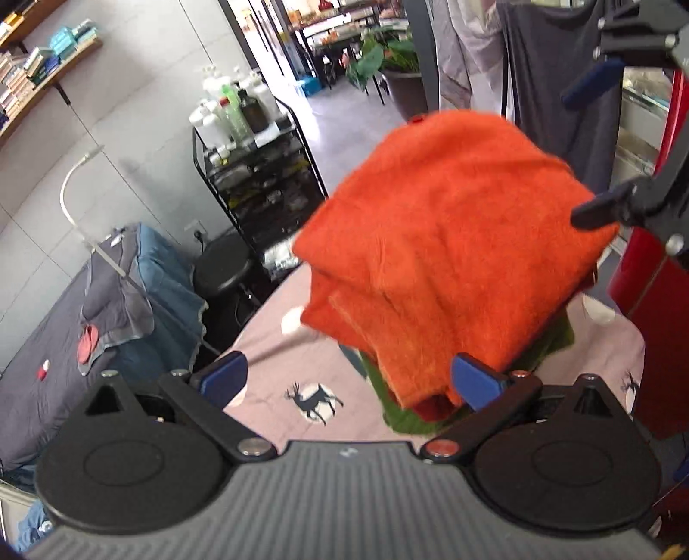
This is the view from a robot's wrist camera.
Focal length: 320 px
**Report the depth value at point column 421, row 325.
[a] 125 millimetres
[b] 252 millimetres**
b

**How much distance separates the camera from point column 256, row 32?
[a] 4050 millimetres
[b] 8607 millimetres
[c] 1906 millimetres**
c

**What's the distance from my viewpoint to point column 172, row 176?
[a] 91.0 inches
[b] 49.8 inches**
b

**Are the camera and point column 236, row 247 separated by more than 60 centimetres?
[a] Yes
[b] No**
a

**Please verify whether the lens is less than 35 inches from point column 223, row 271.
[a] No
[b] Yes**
a

